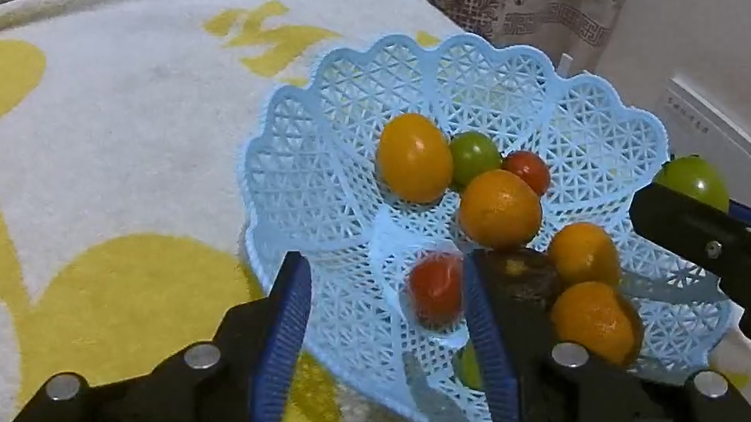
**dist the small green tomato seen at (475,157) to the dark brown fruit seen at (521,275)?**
Somewhere around 71 millimetres.

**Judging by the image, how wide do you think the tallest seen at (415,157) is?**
Approximately 36 millimetres.

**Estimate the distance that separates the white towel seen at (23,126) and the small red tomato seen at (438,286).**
Roughly 270 millimetres in a straight line.

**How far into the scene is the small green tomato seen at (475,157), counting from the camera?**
It's about 237 millimetres away.

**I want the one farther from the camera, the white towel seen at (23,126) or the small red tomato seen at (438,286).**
The white towel is deeper.

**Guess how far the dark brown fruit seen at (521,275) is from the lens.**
The dark brown fruit seen at (521,275) sits about 184 millimetres away.

